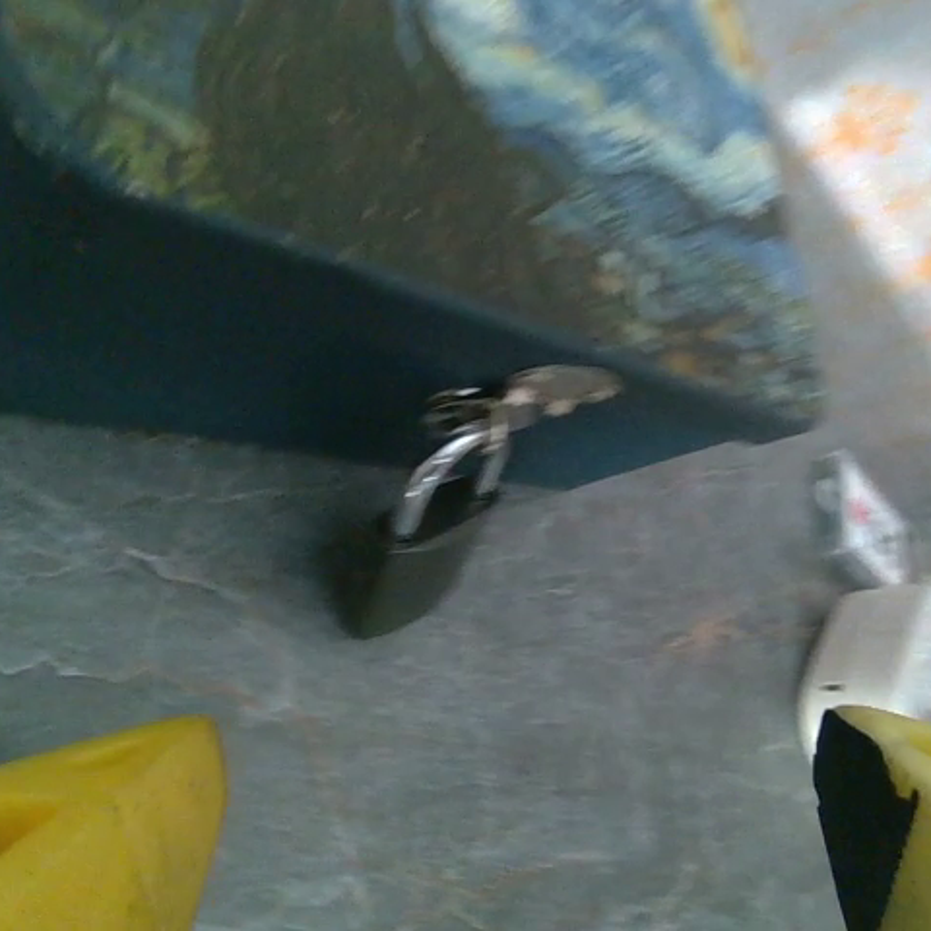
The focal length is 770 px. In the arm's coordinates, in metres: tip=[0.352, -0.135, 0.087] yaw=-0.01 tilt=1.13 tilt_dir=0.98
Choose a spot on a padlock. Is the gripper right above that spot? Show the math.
Padlock: pixel (425, 538)
Spot straight below the gripper: (232, 764)
Gap right in the image ~ 0.017 m
Gap up in the image ~ 0.039 m
Image right, in the arm's axes = (cos(yaw), sin(yaw)) = (cos(-0.01), sin(-0.01)) = (1.000, -0.010)
Image up, in the arm's axes = (-sin(yaw), cos(yaw)) = (0.010, 1.000)
Move = gap right * image right + gap up * image up = 0.017 * (1.000, -0.010) + 0.039 * (0.010, 1.000) = (0.017, 0.039) m
New position = tip + move = (0.352, -0.135) + (0.017, 0.039) = (0.369, -0.096) m
Length of the move = sqrt(0.017**2 + 0.039**2) = 0.043 m
Lined up (within 0.02 m)? 0.043 >= 0.02, so no
